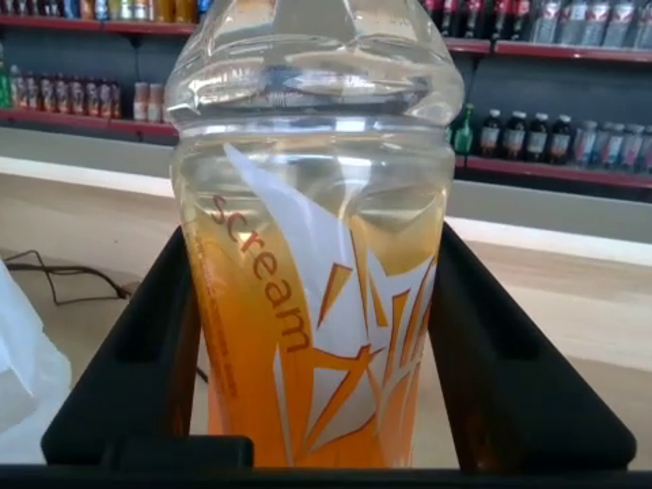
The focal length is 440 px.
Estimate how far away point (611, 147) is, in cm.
156.3
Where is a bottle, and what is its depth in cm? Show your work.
Pixel: (491, 128)
Endpoints: (487, 157), (493, 109)
Apparent size = sqrt((493 - 487)^2 + (157 - 109)^2) = 48 px
Real size: about 18.2 cm
Distance = focal length * real size / apparent size = 440 * 18.2 / 48 = 166.8 cm
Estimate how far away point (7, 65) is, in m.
2.079
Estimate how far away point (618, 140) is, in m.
1.547
